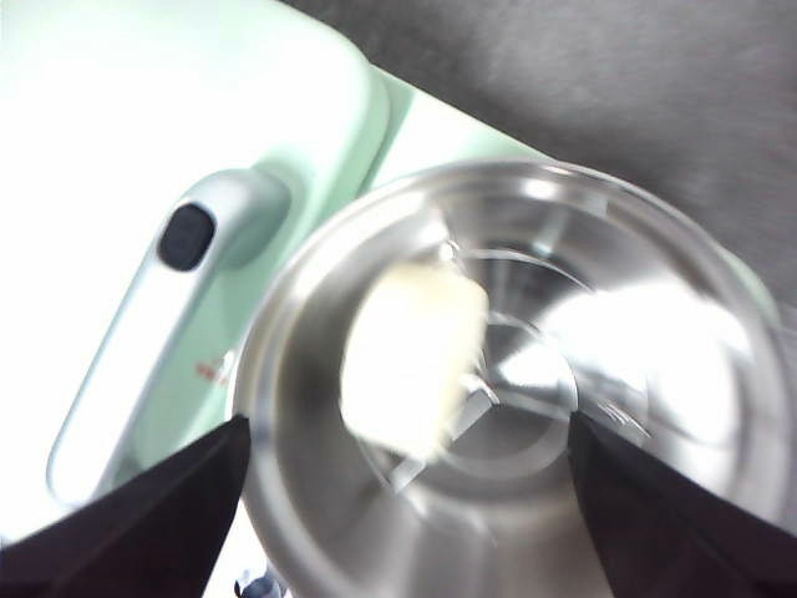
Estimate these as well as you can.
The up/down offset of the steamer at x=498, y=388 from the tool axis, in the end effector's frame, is 3.2cm down.
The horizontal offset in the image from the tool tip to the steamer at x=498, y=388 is 3.2cm to the right.
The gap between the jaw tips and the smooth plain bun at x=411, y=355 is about 5.4cm.
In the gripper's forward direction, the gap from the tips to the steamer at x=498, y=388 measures 7.3cm.
